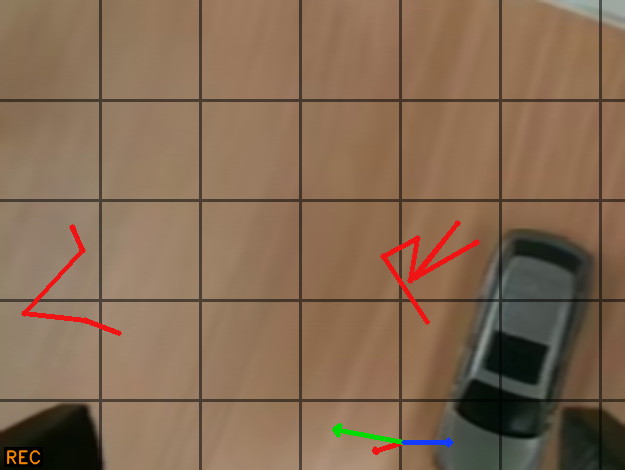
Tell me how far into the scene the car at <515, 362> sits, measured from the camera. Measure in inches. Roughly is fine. 8 inches
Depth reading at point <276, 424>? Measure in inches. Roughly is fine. 9 inches
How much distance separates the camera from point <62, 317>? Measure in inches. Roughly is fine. 9 inches
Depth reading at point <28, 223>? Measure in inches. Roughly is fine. 10 inches
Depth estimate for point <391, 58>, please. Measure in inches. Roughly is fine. 9 inches
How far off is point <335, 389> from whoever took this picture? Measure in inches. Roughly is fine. 9 inches
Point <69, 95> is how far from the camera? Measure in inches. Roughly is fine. 10 inches
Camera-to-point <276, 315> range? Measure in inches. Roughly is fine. 9 inches
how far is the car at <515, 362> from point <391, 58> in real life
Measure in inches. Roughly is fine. 4 inches
